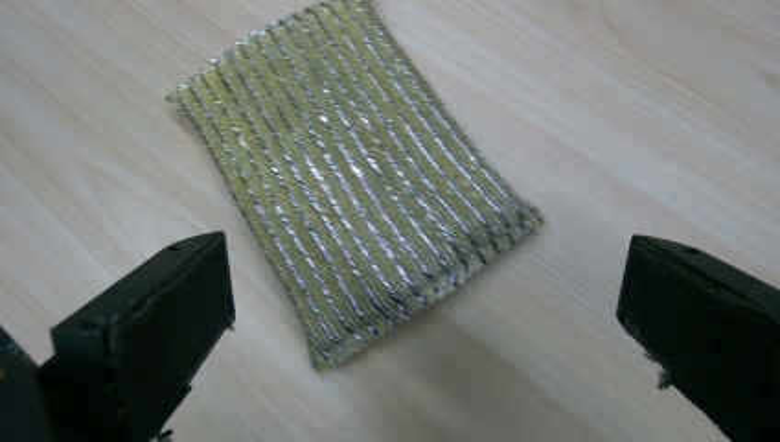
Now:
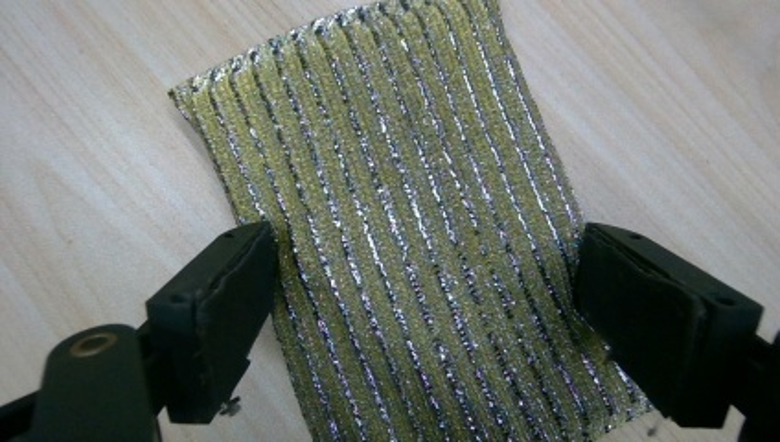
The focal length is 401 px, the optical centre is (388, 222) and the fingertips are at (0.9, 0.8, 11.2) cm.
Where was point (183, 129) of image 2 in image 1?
[183, 126]
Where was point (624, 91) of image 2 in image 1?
[472, 34]
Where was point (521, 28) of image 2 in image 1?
[393, 10]
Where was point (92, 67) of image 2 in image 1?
[111, 94]
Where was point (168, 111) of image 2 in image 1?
[168, 113]
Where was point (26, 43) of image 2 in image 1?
[57, 79]
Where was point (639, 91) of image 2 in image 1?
[483, 32]
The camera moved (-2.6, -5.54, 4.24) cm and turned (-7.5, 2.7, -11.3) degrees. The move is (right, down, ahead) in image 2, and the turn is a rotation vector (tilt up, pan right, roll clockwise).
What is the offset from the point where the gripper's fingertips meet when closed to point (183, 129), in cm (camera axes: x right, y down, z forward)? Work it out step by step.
Same point in image 1: (183, 126)
Lens distortion: small
With the camera's turn undone = (183, 126) rotated by (7.5, -2.7, 11.3) degrees = (178, 21)
Parallax in y = 21 - 129 = -108 px
Pixels from centre = 21 - 222 = -201 px
Depth = (focal length × move down - pixels from centre × move ahead) / parallax = (401 × (-5.54) - (-201) × 4.24) / (-108) = (-2221.54 - (-852.24)) / (-108) = -1369.3 / (-108) = 12.7 cm
Right of the camera = (x - centre x) × depth / focal length = (183 - 388) × 12.7 / 401 = -6.5 cm
Down from the camera = (y - centre y) × depth / focal length = (129 - 222) × 12.7 / 401 = -2.9 cm
Offset = (right, down, depth) - fingertips = (-6.5, -2.9, 12.7) - (0.9, 0.8, 11.2) = (-7.4, -3.7, 1.5) cm
Would the fingertips close on that exact spot? no
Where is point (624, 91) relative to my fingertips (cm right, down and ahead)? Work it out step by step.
Same point in image 1: (472, 34)
Lens distortion: small
With the camera's turn undone = (472, 34) rotated by (7.5, -2.7, 11.3) degrees = (500, -11)
Parallax in x = 500 - 624 = -124 px
Pixels from centre = 500 - 388 = 112 px
Depth = (focal length × move right - pixels from centre × move ahead) / parallax = (401 × (-2.6) - 112 × 4.24) / (-124) = (-1042.6 - 474.88) / (-124) = -1517.48 / (-124) = 12.2 cm
Right of the camera = (x - centre x) × depth / focal length = (624 - 388) × 12.2 / 401 = 7.2 cm
Down from the camera = (y - centre y) × depth / focal length = (91 - 222) × 12.2 / 401 = -4.0 cm
Offset = (right, down, depth) - fingertips = (7.2, -4.0, 12.2) - (0.9, 0.8, 11.2) = (6.3, -4.8, 1.0) cm
Would the fingertips close on that exact spot? no
